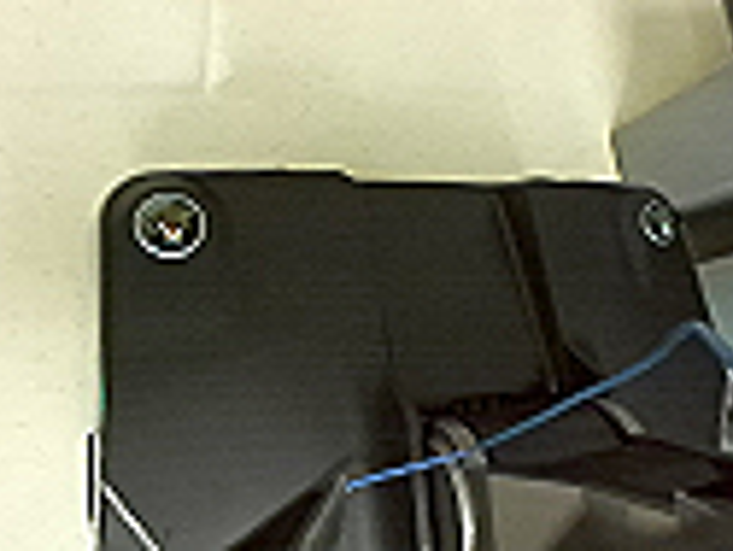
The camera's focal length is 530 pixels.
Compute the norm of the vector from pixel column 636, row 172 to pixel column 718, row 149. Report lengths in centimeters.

15.3 cm

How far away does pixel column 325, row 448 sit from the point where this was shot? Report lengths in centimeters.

43.2 cm

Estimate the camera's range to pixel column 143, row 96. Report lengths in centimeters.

74.9 cm

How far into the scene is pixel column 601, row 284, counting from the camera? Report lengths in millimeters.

563 mm

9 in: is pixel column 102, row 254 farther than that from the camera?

yes

